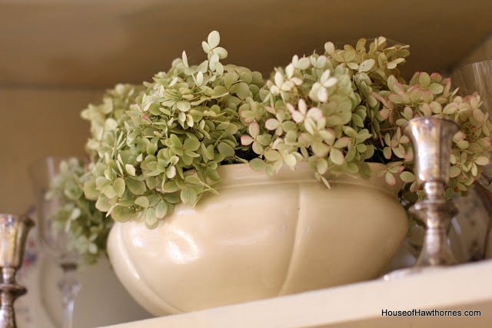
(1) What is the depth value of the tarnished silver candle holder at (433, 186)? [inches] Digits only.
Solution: 28.6
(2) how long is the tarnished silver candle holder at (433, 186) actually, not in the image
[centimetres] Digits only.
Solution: 10.3
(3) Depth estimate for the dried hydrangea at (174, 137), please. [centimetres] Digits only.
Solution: 79.1
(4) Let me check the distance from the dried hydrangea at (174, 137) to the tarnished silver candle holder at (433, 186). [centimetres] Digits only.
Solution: 19.4
